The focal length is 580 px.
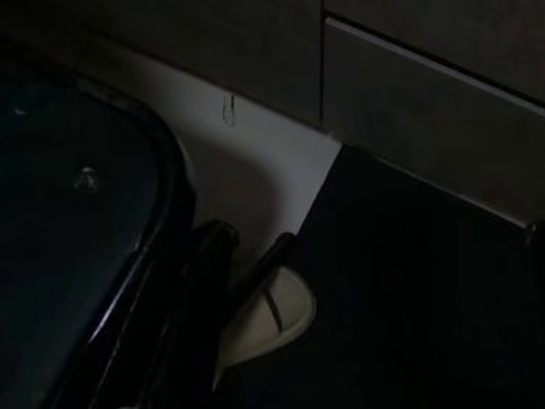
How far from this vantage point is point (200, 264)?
3.64 inches

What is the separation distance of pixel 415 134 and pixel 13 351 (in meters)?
0.389

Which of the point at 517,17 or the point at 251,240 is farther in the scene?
the point at 251,240

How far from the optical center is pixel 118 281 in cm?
34.3

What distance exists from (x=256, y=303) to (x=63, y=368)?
1.155 feet

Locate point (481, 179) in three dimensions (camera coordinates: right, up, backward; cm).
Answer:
(22.3, 2.6, -59.6)

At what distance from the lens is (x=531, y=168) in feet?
1.649

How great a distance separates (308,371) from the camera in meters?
0.703

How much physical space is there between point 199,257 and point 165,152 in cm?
27.7

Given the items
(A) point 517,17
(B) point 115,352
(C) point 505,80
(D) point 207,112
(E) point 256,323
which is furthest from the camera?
(D) point 207,112

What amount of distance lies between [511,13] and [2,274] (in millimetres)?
334

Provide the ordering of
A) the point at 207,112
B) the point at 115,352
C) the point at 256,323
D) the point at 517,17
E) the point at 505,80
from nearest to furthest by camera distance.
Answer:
the point at 115,352, the point at 517,17, the point at 505,80, the point at 256,323, the point at 207,112

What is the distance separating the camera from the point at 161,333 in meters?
0.078

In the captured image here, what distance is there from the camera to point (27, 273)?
0.351 m

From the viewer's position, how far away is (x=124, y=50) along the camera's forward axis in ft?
2.719

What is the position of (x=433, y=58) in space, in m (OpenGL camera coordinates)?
(0.120, 0.109, -0.419)

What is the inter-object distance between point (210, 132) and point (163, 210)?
44.8cm

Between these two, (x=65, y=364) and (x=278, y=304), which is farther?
(x=278, y=304)

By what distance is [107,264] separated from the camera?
346 millimetres

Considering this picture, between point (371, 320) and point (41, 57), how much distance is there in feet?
1.565

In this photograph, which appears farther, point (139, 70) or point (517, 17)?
point (139, 70)

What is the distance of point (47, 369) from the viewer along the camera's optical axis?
0.340 m

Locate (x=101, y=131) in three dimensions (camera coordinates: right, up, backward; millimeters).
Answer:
(-104, 45, -366)
